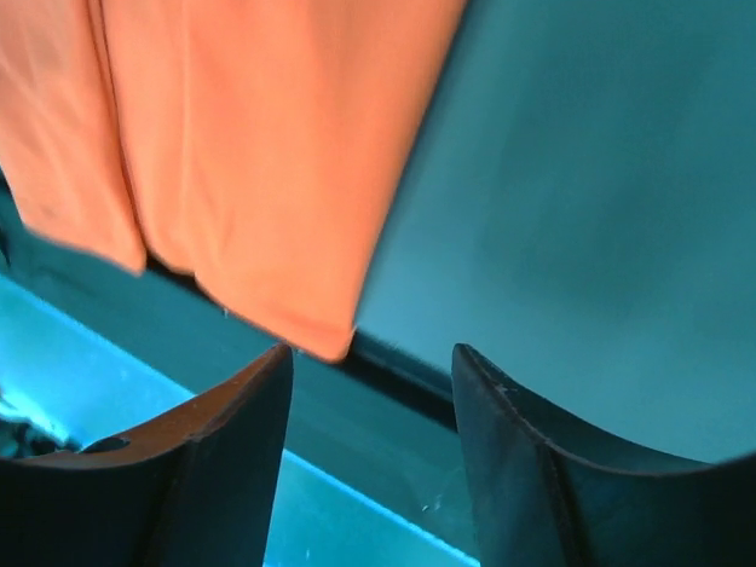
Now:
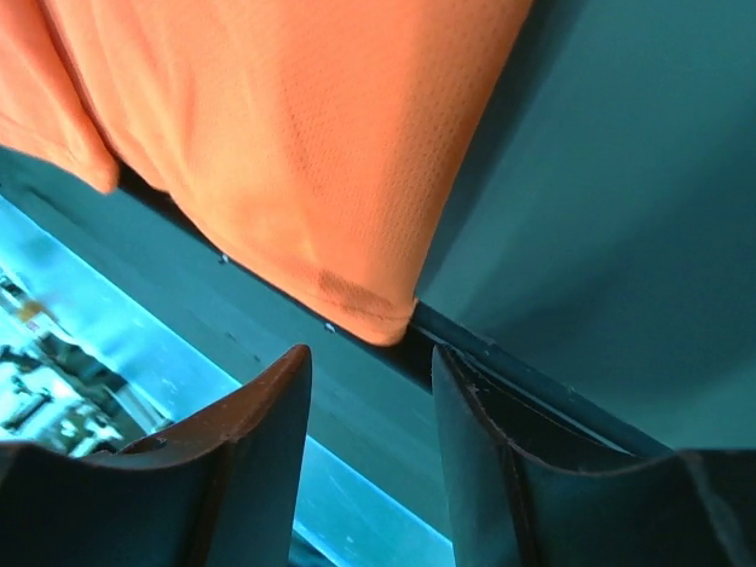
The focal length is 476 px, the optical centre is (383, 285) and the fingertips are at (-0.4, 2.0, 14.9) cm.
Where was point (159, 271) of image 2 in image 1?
[161, 329]
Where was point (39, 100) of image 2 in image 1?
[101, 209]
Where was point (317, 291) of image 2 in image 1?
[295, 327]
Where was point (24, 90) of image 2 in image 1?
[94, 206]
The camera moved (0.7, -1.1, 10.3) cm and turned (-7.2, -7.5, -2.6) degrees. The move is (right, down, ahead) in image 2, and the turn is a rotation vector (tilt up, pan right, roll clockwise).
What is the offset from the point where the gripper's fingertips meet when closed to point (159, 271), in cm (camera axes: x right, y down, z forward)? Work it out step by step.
Same point in image 1: (161, 329)
Lens distortion: small
Without the rotation = (161, 329) rotated by (7.2, 7.5, 2.6) degrees = (233, 260)
Shift in x = 233 − 159 = 74 px
Pixels from centre = 233 − 383 = -150 px
Depth = (focal length × move right − pixels from centre × move ahead) / shift = (476 × 0.7 − (-150) × 10.3) / 74 = (333.2 − (-1545)) / 74 = 1878.2 / 74 = 25.4 cm
Right of the camera = (x − centre x) × depth / focal length = (159 − 383) × 25.4 / 476 = -12.0 cm
Down from the camera = (y − centre y) × depth / focal length = (271 − 285) × 25.4 / 476 = -0.7 cm
Offset = (right, down, depth) − fingertips = (-12.0, -0.7, 25.4) − (-0.4, 2.0, 14.9) = (-11.6, -2.7, 10.5) cm
Would closing now pinch that exact spot? no
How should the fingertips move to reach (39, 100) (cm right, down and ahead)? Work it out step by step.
Same point in image 1: (101, 209)
Lens distortion: small
Without the rotation = (101, 209) rotated by (7.2, 7.5, 2.6) degrees = (178, 142)
Shift in x = 178 − 39 = 139 px
Pixels from centre = 178 − 383 = -205 px
Depth = (focal length × move right − pixels from centre × move ahead) / shift = (476 × 0.7 − (-205) × 10.3) / 139 = (333.2 − (-2111.5)) / 139 = 2444.7 / 139 = 17.6 cm
Right of the camera ≈ -12.9 cm
Down from the camera ≈ -7.0 cm
Offset = (right, down, depth) − fingertips = (-12.9, -7.0, 17.6) − (-0.4, 2.0, 14.9) = (-12.5, -9.0, 2.7) cm
Would closing now pinch that exact spot? no
